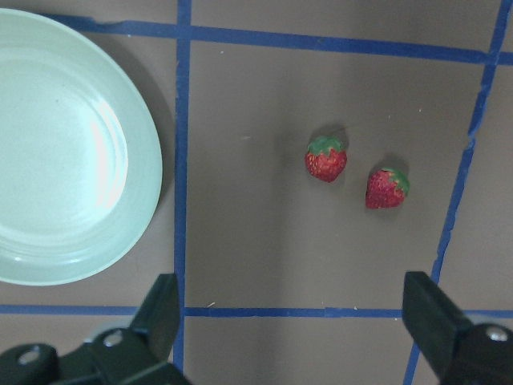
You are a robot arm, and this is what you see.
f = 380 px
Hand cam up/down from the gripper axis for the pale mint plate at x=81, y=158 - up
TCP approach offset of the pale mint plate at x=81, y=158 - 0.134 meters
L/R of the pale mint plate at x=81, y=158 w.r.t. gripper - left
